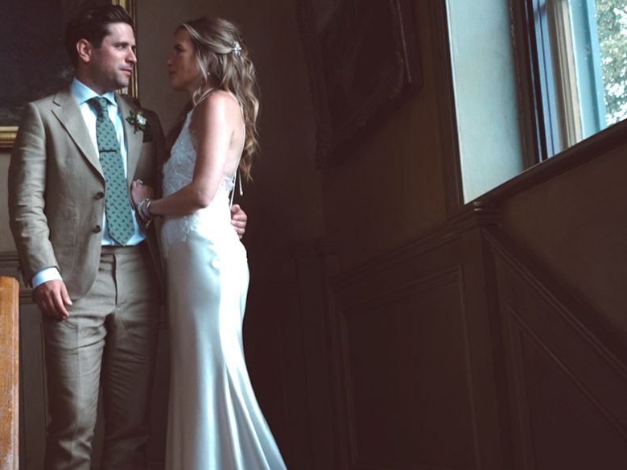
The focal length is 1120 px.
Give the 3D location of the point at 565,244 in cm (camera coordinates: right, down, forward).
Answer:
(60, 2, 279)

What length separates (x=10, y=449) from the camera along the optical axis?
7.32 ft

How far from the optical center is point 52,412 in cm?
330

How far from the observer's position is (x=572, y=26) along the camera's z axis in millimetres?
3224

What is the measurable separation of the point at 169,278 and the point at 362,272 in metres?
1.04

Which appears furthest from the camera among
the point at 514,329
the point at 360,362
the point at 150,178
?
the point at 360,362

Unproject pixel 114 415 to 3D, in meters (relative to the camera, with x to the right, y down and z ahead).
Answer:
(-0.61, 0.55, 3.40)

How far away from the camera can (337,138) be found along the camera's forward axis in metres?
4.35

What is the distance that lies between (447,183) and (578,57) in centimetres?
54

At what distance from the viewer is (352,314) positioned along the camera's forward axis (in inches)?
171

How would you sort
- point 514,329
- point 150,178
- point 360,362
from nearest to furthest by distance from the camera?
point 514,329
point 150,178
point 360,362

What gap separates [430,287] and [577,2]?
0.95m

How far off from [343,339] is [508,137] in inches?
53.5

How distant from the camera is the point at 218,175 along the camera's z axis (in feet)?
10.8

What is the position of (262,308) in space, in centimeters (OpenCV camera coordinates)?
(-22, 31, 476)

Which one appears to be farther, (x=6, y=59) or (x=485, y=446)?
(x=6, y=59)

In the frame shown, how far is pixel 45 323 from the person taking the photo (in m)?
3.31

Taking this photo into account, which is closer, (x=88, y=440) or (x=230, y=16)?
(x=88, y=440)

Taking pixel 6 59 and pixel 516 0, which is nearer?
pixel 516 0

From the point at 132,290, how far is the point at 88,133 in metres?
0.51

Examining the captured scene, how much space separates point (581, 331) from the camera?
261cm

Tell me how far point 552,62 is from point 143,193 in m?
1.29

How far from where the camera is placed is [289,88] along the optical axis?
500cm
